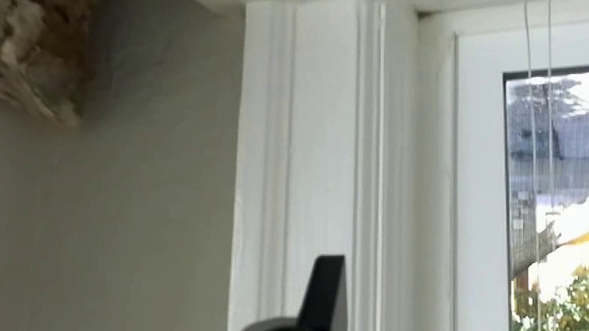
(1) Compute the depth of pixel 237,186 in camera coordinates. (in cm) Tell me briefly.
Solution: 41.5 cm, roughly.
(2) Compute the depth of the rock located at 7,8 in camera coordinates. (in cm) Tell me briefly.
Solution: 40.4 cm, roughly.
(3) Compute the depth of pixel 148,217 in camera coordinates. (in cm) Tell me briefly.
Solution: 46.9 cm, roughly.
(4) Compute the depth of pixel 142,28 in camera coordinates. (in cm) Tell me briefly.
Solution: 49.1 cm, roughly.
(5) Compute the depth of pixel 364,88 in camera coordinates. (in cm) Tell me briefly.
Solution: 40.6 cm, roughly.
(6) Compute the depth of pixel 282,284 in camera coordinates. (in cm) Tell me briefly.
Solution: 39.5 cm, roughly.
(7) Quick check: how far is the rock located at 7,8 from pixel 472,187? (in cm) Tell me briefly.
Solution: It comes to 30.1 cm.
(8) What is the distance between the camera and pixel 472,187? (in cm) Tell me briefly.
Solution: Looks like 41.3 cm.
